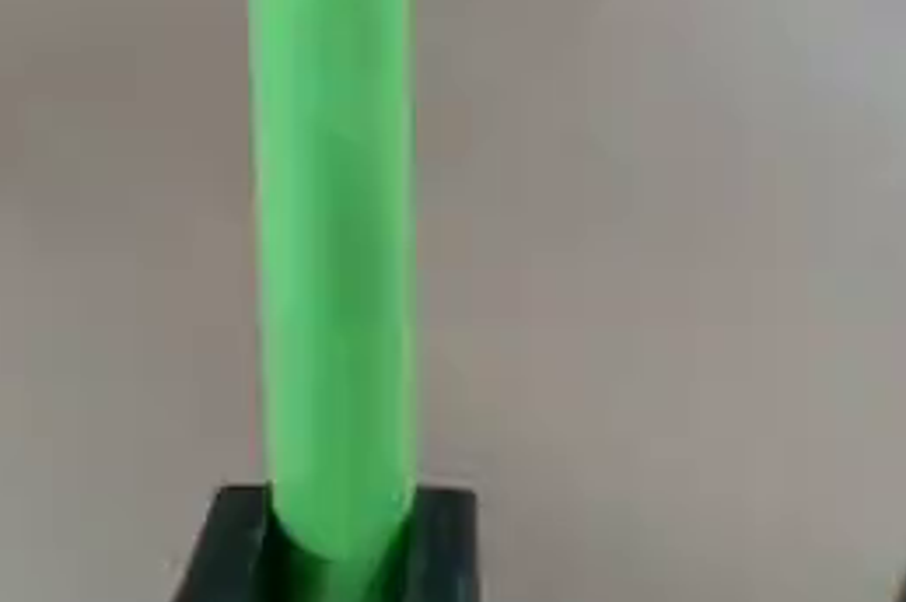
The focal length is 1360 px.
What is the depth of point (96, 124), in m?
0.54
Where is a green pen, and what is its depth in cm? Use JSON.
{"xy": [330, 243], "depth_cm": 12.7}
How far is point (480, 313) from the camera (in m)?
0.52
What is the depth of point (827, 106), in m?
0.55
